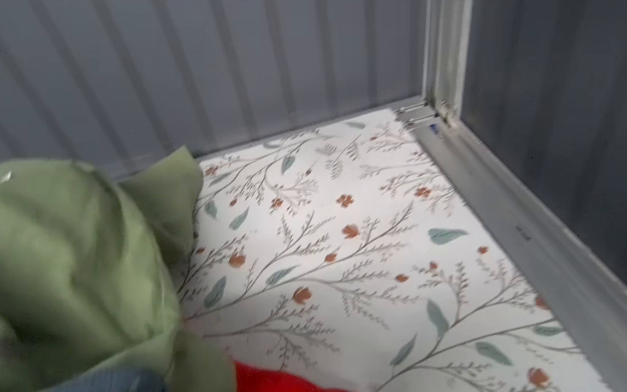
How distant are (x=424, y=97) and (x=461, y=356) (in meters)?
0.363

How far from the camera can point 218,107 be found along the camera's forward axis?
470 mm

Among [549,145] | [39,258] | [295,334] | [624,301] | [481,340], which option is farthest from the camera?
[549,145]

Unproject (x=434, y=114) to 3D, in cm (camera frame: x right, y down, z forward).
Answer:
(15.5, -9.7, 48.4)

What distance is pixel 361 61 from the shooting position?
477 millimetres

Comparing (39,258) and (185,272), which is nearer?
(39,258)

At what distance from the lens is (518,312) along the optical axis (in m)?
0.255

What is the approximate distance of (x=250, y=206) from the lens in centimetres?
38.3

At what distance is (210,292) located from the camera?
0.313 meters

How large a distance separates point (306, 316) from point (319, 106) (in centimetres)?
29.7

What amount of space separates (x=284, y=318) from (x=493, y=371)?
148 millimetres

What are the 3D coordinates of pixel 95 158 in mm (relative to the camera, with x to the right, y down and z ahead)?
(-282, -44, 476)

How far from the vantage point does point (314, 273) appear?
0.308 m

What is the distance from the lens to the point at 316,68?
469mm

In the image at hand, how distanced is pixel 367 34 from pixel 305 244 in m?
0.267

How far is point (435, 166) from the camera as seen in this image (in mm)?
378

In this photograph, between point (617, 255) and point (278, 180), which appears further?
point (278, 180)

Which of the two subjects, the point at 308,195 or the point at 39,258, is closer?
the point at 39,258

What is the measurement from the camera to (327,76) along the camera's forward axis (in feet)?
1.569

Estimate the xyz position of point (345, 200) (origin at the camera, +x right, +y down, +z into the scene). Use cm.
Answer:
(3.1, 0.5, 36.6)

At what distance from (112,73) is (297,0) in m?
0.223

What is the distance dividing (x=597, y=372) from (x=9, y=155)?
23.99 inches

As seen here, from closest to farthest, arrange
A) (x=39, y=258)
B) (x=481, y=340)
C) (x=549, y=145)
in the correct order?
(x=39, y=258)
(x=481, y=340)
(x=549, y=145)
